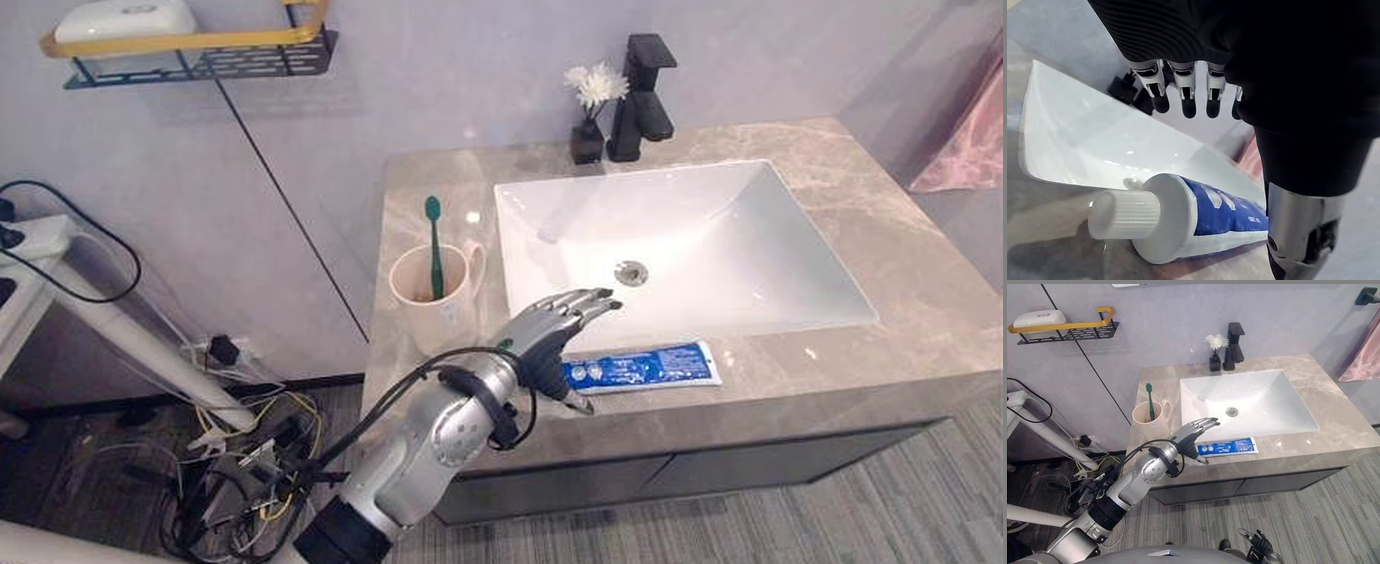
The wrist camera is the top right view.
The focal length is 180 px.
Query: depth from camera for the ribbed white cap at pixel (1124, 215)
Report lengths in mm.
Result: 61
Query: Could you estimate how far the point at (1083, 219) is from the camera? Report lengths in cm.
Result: 7.5
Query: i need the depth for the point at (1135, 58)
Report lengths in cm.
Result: 8.7
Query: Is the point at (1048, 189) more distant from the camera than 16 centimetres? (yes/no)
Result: No.
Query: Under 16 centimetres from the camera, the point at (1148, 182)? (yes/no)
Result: Yes.
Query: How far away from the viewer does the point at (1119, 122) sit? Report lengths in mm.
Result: 357
